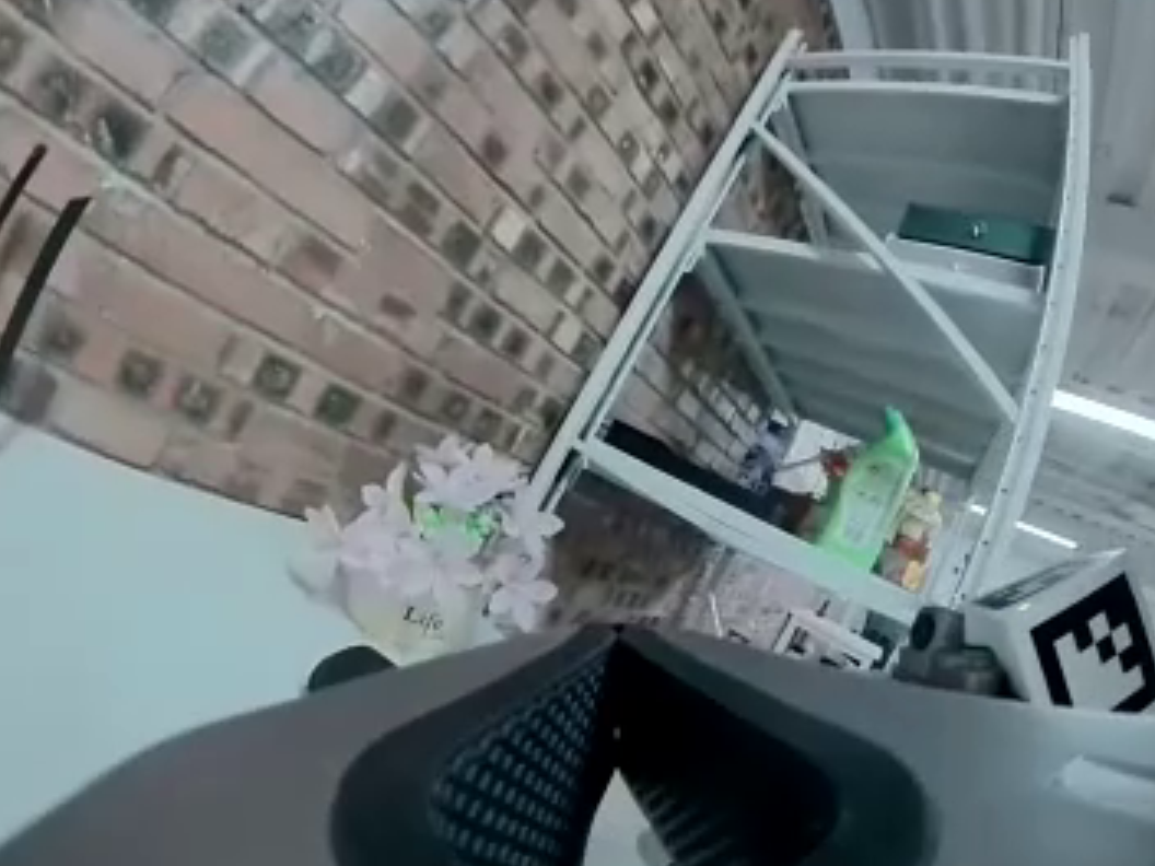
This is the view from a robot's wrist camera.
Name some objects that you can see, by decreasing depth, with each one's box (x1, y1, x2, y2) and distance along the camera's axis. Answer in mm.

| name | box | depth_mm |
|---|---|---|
| white metal shelf | [705, 230, 1047, 433] | 926 |
| white metal shelf | [781, 79, 1070, 233] | 925 |
| dark green box | [896, 203, 1057, 269] | 619 |
| green spray bottle | [814, 407, 919, 571] | 619 |
| white metal shelf | [581, 440, 919, 623] | 593 |
| white flower bouquet | [295, 436, 561, 663] | 374 |

